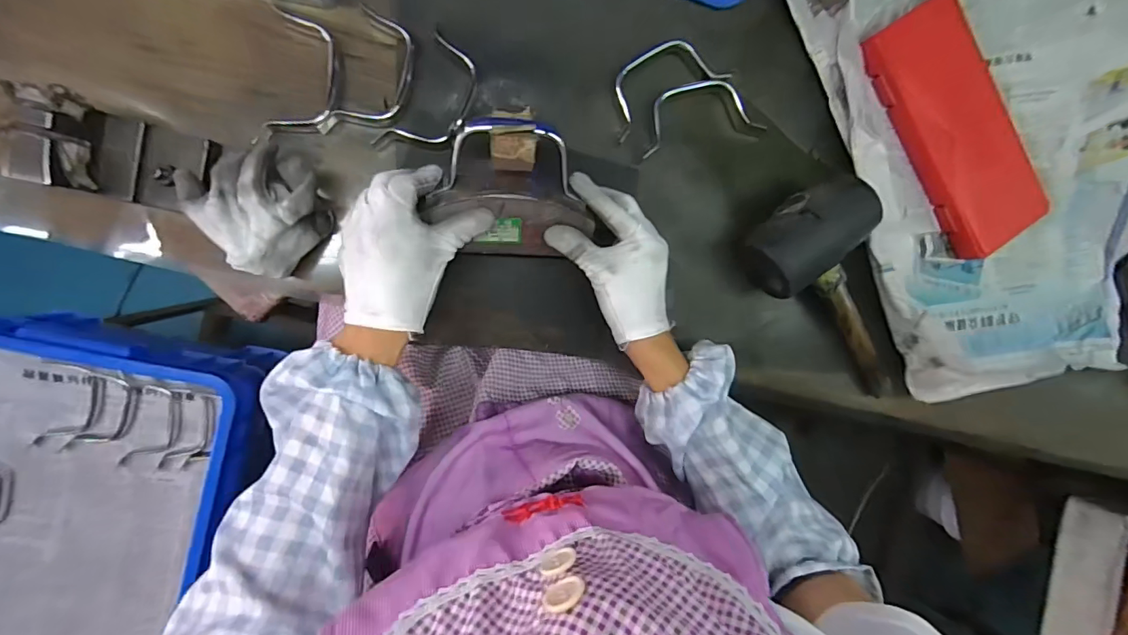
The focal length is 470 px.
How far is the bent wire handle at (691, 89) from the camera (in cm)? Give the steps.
Edges: (641, 157), (766, 126)
Real size ~ 12.0 cm
Size in pixels = sqrt((766 - 641)**2 + (157 - 126)**2) = 129 px
Distance from the camera = focal length * real size / size in pixels = 470 * 12.0 / 129 = 43.7 cm
